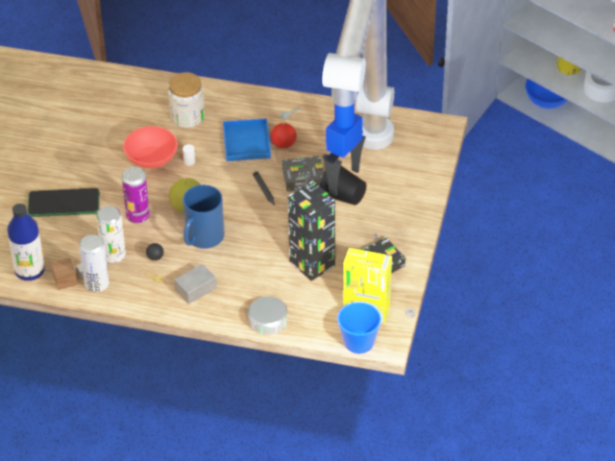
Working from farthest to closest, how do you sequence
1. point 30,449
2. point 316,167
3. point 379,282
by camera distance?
point 30,449 → point 316,167 → point 379,282

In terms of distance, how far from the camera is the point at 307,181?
14.558 feet

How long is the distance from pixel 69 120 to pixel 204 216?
538mm

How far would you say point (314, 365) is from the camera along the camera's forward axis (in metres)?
5.039

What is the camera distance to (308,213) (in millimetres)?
4115

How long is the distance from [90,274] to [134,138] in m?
0.452

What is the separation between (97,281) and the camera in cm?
422.5

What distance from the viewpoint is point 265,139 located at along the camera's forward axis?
4561 millimetres

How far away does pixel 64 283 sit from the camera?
13.948ft

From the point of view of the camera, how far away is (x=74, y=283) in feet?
13.983

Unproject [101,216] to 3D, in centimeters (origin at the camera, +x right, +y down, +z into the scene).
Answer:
(-44.2, -3.0, 422.1)

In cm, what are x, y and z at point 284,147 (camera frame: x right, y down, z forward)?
(-5.2, -19.1, 452.2)

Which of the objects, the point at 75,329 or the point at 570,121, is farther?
the point at 570,121

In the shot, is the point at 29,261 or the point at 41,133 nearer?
the point at 29,261

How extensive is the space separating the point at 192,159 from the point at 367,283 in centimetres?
61.6

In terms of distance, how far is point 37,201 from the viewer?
14.526 feet

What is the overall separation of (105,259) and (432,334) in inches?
47.13
